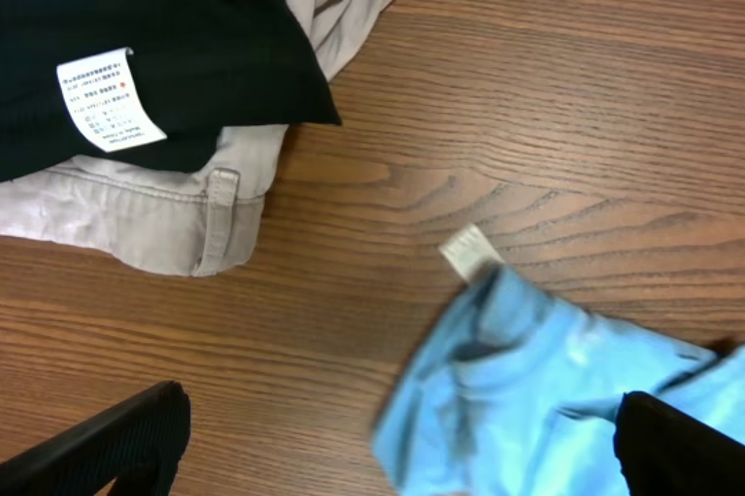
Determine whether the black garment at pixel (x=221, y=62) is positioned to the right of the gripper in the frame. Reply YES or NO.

NO

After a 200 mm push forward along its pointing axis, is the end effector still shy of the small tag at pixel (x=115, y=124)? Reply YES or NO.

NO

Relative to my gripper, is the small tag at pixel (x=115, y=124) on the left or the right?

left

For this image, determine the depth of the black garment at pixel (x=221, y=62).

156 mm

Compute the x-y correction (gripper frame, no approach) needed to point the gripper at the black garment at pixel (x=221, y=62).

left: 64 mm / up: 62 mm

